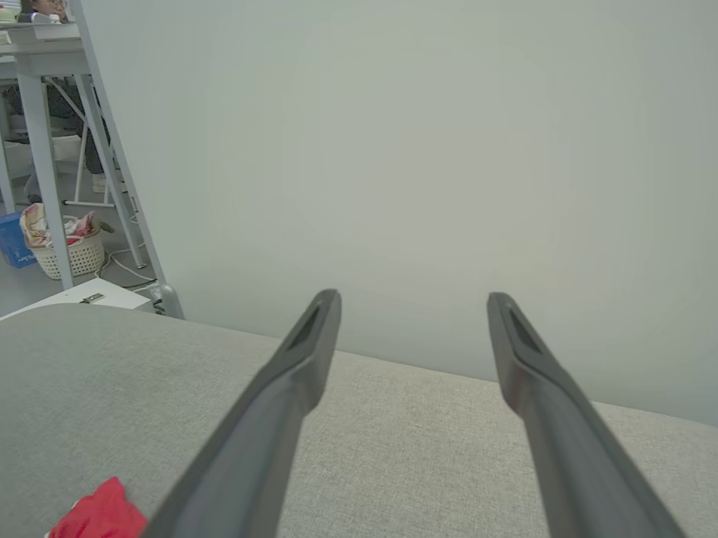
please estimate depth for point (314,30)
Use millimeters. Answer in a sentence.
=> Seen from the camera, point (314,30) lies at a depth of 511 mm.
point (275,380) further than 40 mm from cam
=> Yes
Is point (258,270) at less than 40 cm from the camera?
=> No
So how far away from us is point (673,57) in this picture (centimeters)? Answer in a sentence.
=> The camera sees point (673,57) at a depth of 35.8 cm.
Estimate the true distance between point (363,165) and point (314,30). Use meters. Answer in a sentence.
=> The vector from point (363,165) to point (314,30) has a length of 0.192 m.
